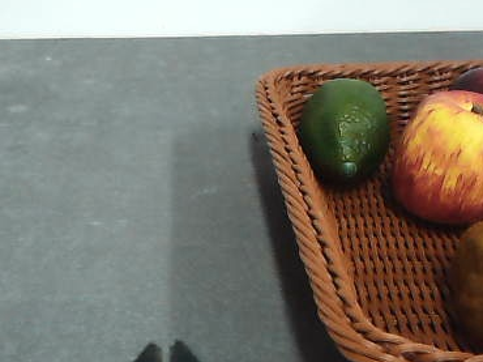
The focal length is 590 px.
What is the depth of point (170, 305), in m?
0.31
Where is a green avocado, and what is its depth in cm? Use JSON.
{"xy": [343, 126], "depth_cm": 35.7}
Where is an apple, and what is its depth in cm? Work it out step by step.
Pixel: (465, 154)
Edges: (446, 222), (482, 94)
Span in the image = √((482 - 446)² + (222 - 94)²) = 133 px
Physical span ≈ 7.5 cm
Depth = focal length · physical span / span in the image = 590 · 7.5 / 133 = 33.3 cm
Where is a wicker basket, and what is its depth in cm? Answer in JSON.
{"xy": [375, 263], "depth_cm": 31.9}
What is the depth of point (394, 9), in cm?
69.2
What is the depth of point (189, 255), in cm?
34.5
